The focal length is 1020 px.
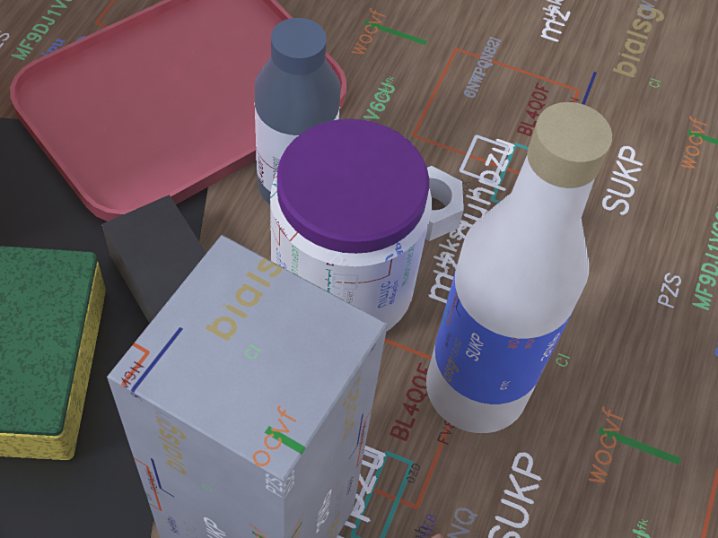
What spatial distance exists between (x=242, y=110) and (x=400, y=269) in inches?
8.00

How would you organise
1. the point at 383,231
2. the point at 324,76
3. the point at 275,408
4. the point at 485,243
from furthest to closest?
the point at 324,76 > the point at 383,231 > the point at 485,243 > the point at 275,408

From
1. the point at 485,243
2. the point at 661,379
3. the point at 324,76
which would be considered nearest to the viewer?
the point at 485,243

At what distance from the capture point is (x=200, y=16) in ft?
2.392

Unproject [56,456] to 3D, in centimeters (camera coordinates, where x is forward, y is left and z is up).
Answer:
(54.7, 16.2, -10.1)

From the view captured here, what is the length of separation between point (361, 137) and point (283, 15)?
222 millimetres

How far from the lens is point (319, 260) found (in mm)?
525

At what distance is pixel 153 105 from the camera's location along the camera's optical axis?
2.241ft

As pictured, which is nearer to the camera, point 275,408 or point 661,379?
point 275,408

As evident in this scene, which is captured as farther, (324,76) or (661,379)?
(661,379)

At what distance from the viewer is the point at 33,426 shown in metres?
0.519

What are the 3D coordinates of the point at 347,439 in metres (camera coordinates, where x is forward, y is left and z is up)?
(0.417, 0.005, -0.070)

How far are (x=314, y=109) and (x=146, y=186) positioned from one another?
139 mm

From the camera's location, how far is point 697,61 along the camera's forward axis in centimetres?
74.3

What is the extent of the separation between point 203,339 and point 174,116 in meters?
0.348

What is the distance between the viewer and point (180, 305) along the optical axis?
369mm

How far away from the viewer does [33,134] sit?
25.97 inches

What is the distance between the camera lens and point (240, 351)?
36.1 cm

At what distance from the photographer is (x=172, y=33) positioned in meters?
0.719

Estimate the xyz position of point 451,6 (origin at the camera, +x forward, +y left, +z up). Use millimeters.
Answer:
(757, -69, 195)

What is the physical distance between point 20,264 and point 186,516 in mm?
200

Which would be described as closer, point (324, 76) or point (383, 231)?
point (383, 231)

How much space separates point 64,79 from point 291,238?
0.256 m
